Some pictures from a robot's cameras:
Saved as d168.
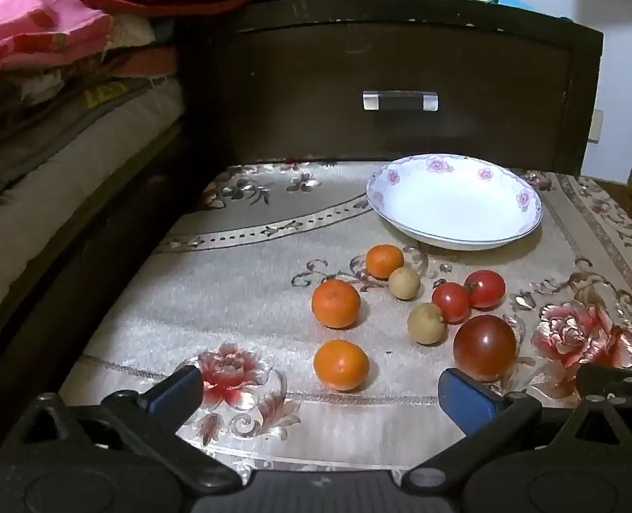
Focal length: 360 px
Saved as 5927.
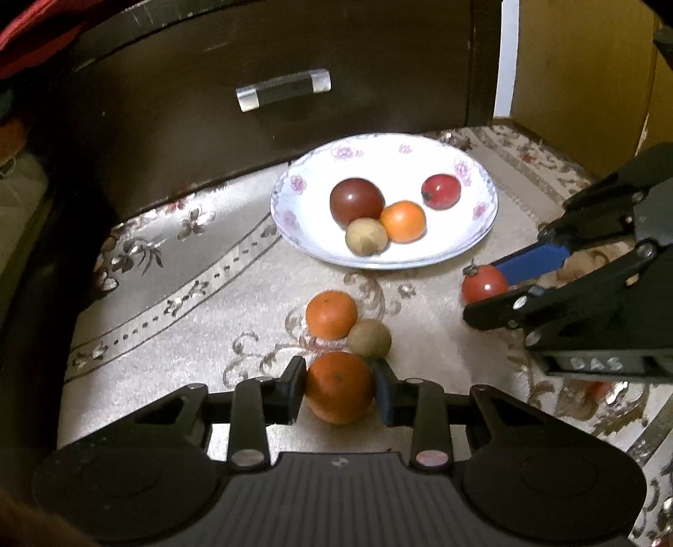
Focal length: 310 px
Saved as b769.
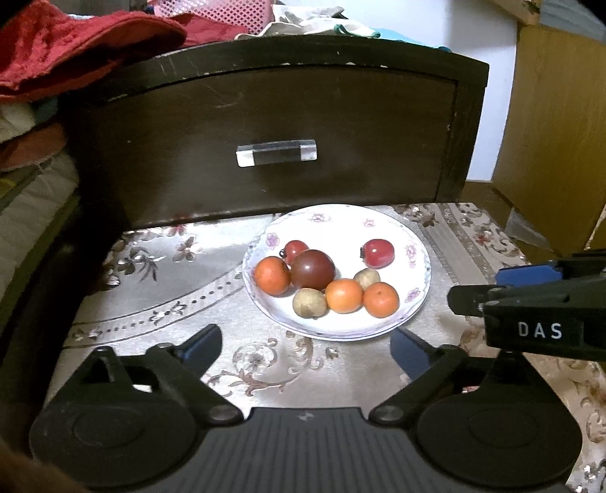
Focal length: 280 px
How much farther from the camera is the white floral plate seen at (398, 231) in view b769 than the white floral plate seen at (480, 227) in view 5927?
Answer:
99 mm
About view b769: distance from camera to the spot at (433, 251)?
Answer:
310 mm
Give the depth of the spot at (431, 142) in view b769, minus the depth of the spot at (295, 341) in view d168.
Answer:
66 mm
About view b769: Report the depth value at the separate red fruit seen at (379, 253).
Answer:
273 mm
